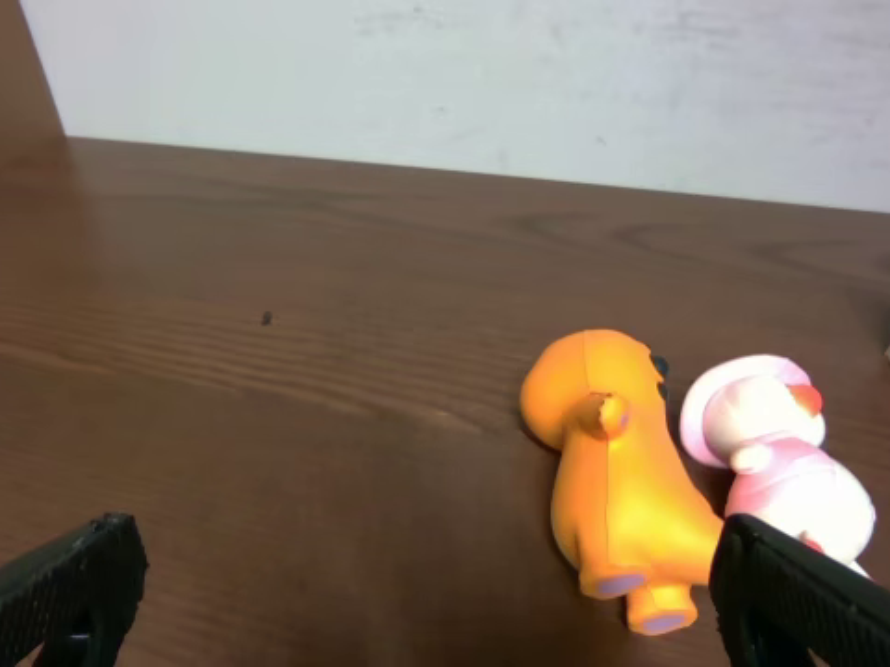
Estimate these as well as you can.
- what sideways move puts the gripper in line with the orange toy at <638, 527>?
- Right: 8.2 cm
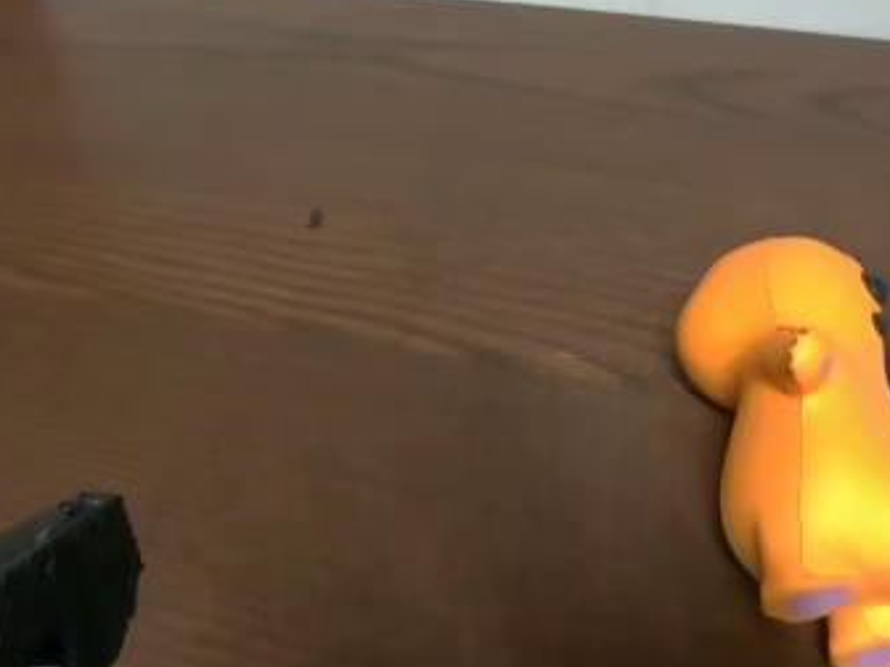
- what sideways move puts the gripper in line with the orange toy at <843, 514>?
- Right: 8.3 cm
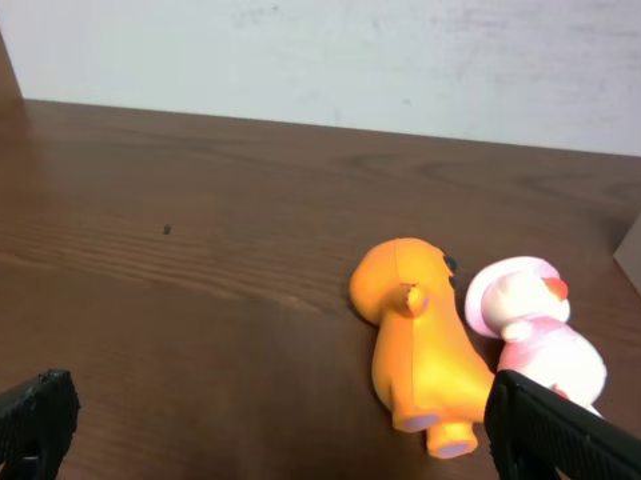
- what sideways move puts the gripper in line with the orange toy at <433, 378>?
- Right: 8.2 cm
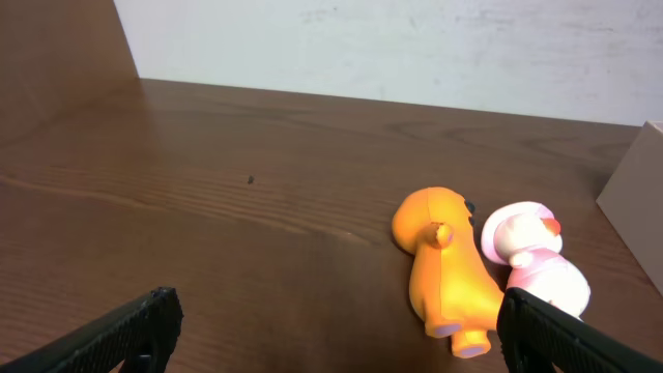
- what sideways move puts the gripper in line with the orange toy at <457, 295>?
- Right: 8.3 cm
